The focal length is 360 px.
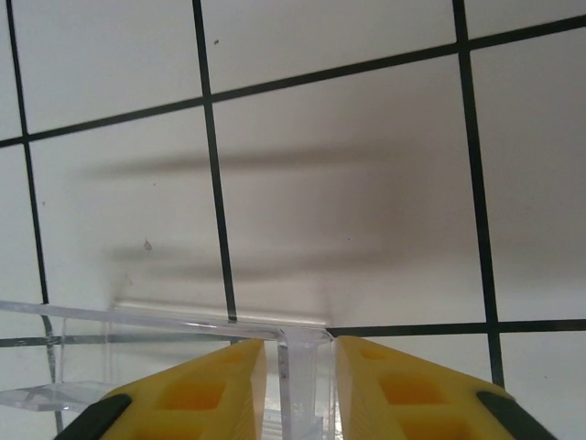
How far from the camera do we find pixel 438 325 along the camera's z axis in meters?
0.13

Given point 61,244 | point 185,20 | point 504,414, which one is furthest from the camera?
point 61,244

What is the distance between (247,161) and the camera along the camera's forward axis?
0.486 feet

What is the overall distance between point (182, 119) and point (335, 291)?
96mm

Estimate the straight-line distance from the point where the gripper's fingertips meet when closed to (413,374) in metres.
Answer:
0.03

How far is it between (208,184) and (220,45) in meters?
0.06

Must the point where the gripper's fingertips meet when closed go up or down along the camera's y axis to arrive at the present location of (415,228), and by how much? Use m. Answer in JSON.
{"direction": "up", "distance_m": 0.033}

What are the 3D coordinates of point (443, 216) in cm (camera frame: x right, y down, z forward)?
(5.4, -0.3, 13.0)

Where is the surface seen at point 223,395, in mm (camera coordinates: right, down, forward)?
(-12, 30, 63)

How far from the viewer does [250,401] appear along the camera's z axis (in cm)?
6.9

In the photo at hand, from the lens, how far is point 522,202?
0.405 ft

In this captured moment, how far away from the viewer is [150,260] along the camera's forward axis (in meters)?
0.16

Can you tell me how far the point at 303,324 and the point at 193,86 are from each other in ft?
0.36

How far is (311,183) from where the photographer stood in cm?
14.2

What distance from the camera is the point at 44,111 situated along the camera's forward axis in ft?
0.57

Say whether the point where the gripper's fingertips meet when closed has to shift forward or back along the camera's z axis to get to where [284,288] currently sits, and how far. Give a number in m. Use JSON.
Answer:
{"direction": "forward", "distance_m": 0.053}

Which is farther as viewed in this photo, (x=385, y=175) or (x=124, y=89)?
(x=124, y=89)

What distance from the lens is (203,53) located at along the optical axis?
0.495ft

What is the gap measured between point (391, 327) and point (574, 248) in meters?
0.07

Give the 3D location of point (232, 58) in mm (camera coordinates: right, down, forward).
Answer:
(-25, -68, 148)

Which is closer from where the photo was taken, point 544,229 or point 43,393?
point 544,229

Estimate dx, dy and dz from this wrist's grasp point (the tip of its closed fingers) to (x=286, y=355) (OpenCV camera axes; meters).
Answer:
(-0.005, 0.017, 0.049)

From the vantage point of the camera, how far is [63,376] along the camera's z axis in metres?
0.18

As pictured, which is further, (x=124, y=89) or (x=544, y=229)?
(x=124, y=89)

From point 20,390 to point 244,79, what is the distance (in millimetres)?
190

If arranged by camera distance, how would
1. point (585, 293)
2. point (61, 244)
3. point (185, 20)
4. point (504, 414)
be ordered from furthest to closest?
point (61, 244)
point (185, 20)
point (585, 293)
point (504, 414)

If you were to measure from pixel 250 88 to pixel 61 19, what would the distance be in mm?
102
